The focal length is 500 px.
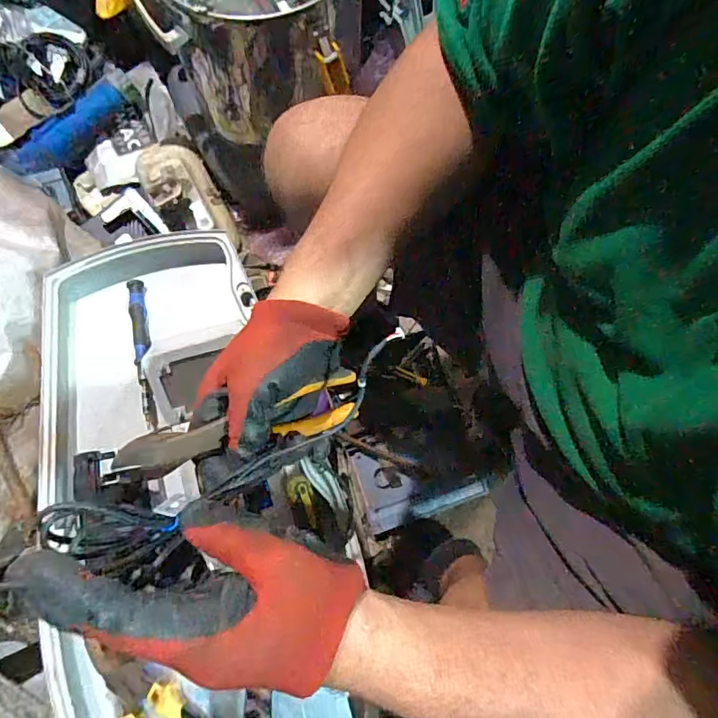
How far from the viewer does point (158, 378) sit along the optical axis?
1.640 feet

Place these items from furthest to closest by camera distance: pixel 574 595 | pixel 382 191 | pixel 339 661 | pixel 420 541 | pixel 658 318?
pixel 420 541 → pixel 574 595 → pixel 382 191 → pixel 658 318 → pixel 339 661

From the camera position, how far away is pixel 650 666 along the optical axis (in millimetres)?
266

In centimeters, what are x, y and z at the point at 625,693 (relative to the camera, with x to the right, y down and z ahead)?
(13.9, 17.5, 25.9)

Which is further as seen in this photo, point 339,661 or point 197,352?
point 197,352

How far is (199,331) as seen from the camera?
0.54 meters

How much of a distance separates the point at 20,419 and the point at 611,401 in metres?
0.57

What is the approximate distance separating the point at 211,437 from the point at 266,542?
0.12 metres

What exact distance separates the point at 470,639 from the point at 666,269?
231mm

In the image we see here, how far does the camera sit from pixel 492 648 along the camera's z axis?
0.886 feet

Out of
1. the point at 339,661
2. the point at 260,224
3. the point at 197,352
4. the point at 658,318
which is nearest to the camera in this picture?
the point at 339,661

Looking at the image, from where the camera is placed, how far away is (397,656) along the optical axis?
0.25 meters

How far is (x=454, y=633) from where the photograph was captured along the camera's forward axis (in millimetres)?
273

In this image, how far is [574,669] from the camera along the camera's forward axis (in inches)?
10.56

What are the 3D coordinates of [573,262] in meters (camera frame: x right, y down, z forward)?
(0.141, -0.063, 0.325)

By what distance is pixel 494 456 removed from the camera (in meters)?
0.84

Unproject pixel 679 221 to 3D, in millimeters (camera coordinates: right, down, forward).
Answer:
(165, -71, 255)

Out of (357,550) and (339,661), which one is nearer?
(339,661)

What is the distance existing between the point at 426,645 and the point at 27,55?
3.583ft

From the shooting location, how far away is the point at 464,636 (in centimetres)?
27.3

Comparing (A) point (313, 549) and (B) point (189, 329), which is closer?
(A) point (313, 549)

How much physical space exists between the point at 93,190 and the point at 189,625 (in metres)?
0.92

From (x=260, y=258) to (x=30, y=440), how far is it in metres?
0.52
